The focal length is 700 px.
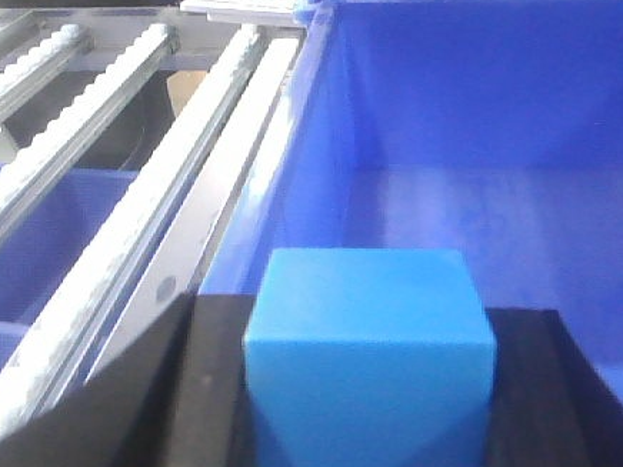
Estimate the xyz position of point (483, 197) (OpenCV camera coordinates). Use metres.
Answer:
(0.156, -0.032, 0.630)

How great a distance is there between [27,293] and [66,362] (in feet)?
1.80

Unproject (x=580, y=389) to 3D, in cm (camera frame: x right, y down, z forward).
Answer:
(3.4, 2.0, 8.9)

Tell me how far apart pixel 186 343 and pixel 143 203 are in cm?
62.0

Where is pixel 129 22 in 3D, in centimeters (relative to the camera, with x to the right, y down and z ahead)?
(-30.0, -34.9, 117.0)

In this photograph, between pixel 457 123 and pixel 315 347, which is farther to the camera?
pixel 457 123

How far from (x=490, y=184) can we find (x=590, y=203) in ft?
0.29

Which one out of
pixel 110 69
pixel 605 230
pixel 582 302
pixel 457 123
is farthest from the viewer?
pixel 110 69

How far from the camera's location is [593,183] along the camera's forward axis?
2.082ft

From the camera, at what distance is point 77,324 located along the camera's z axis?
1.803 ft

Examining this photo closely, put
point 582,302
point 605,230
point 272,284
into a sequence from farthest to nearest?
point 605,230 > point 582,302 > point 272,284

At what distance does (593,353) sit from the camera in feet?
1.54

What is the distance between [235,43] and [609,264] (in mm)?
700

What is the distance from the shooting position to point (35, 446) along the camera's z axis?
0.248 ft

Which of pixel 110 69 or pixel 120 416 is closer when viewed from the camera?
pixel 120 416

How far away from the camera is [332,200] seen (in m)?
0.54

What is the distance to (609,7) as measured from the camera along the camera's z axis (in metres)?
0.58

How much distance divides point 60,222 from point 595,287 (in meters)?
0.82

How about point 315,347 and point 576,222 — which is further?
point 576,222

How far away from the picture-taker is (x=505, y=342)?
9.8cm

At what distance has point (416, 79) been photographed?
2.071ft

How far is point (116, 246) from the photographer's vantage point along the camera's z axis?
63.5 centimetres

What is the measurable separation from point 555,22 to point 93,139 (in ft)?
1.87
